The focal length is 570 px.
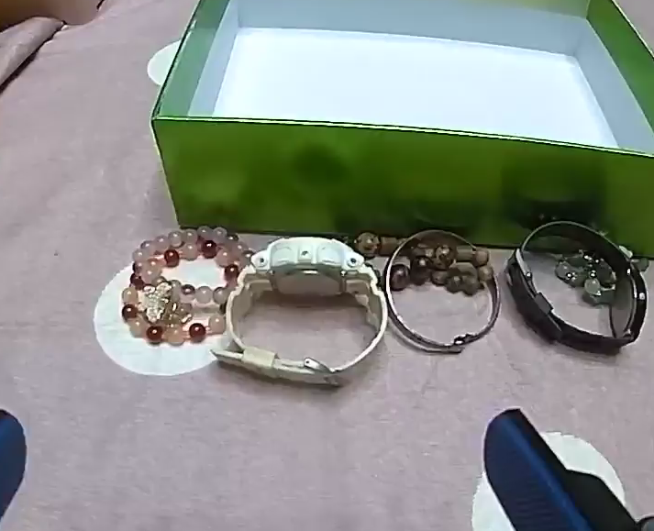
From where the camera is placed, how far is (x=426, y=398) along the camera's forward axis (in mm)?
237

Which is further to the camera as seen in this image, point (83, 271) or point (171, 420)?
point (83, 271)

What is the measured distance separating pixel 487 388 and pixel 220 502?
0.406 ft

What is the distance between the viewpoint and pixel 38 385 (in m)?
0.229

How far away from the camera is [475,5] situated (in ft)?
1.233

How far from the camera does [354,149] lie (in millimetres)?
237

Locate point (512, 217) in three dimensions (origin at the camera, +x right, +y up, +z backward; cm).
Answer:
(9.2, 2.3, -26.7)

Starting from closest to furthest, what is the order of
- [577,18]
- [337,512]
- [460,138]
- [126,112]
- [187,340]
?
[337,512], [460,138], [187,340], [126,112], [577,18]

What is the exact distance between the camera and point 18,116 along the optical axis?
341 mm

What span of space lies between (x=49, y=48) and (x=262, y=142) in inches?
10.97

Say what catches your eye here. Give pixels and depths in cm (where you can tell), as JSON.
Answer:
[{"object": "empty green box", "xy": [427, 181], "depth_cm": 25.0}, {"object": "black watch", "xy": [574, 287], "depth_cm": 27.5}, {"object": "pink bead bracelet", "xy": [175, 291]}, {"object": "white watch", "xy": [303, 309], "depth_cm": 26.2}]

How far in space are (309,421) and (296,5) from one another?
0.983ft

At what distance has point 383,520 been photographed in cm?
20.5

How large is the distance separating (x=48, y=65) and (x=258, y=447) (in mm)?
335

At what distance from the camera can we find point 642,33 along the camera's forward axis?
448 mm

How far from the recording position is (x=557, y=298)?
270 millimetres

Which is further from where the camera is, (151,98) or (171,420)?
(151,98)

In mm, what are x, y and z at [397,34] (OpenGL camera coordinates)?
(57, 174, -401)
